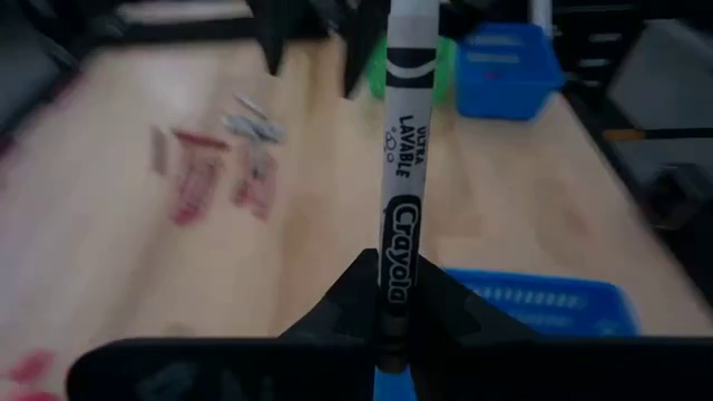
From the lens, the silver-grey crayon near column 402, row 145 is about 6.6cm away.
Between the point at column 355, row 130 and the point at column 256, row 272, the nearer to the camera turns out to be the point at column 256, row 272.
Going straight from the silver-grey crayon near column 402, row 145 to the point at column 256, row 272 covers 27.7cm.
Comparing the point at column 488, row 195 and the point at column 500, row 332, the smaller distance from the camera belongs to the point at column 500, row 332.
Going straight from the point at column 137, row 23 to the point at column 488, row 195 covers 69.9cm.
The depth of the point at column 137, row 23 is 66.3cm.
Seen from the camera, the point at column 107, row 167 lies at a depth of 42.2cm.
